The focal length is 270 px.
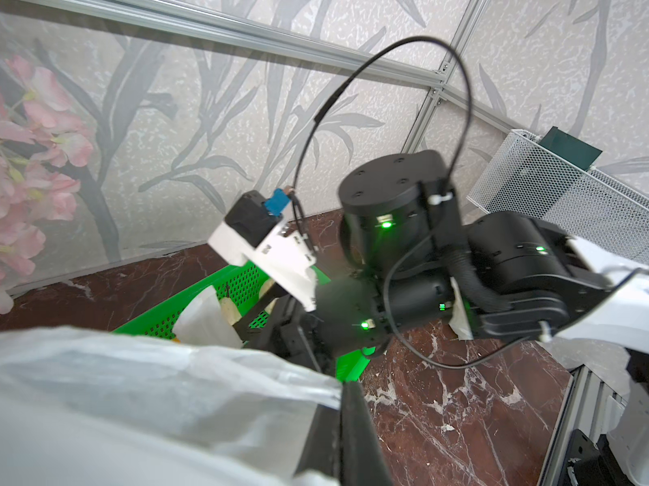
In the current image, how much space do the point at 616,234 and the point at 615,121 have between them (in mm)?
228

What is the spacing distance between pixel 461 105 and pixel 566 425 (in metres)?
0.77

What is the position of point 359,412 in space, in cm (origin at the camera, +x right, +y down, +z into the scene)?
(1.0, 4.5, 7.6)

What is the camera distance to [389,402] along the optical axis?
0.48m

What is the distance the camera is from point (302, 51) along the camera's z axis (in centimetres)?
47.4

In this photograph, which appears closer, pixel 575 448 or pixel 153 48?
pixel 153 48

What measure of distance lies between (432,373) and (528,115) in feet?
2.09

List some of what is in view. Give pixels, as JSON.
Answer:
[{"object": "wire rack", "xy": [565, 201]}]

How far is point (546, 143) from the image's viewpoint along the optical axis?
0.60 meters

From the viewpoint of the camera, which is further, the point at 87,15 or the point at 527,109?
the point at 527,109

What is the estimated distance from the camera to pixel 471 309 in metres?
0.18

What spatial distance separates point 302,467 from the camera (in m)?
0.06

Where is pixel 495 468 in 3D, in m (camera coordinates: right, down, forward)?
(0.295, 0.364, 0.451)

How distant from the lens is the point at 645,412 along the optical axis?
0.929ft

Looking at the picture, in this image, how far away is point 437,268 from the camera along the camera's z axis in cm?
19.5

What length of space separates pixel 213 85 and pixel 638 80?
821 millimetres

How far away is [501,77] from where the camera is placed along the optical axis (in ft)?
2.23

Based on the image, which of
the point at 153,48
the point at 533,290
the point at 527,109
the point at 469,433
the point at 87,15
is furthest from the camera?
the point at 527,109
